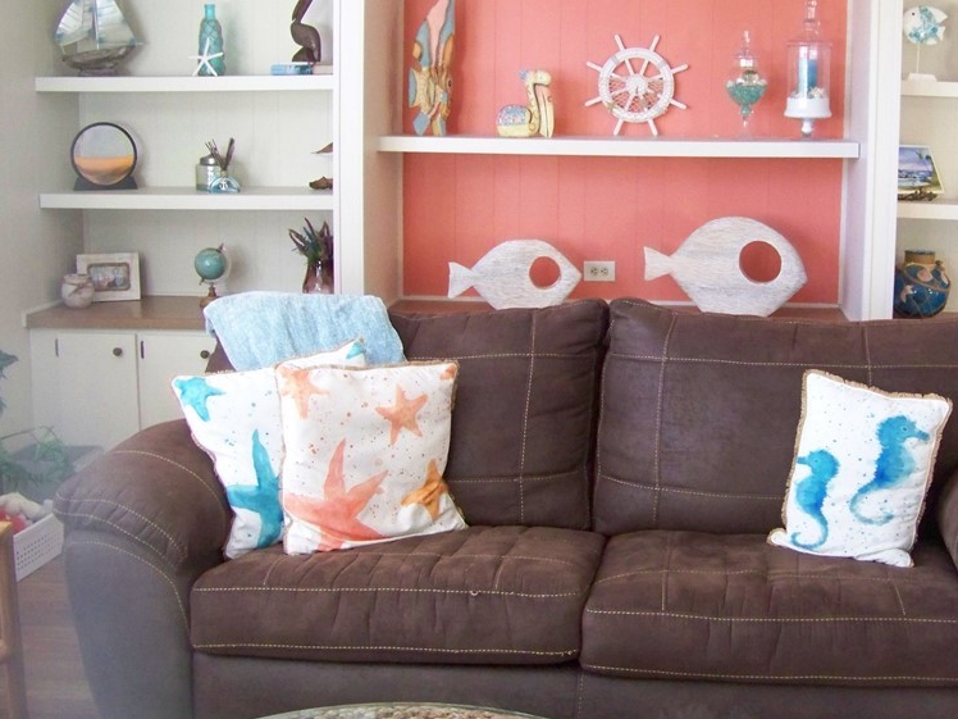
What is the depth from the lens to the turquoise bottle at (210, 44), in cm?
473.0
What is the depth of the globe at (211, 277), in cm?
488.0
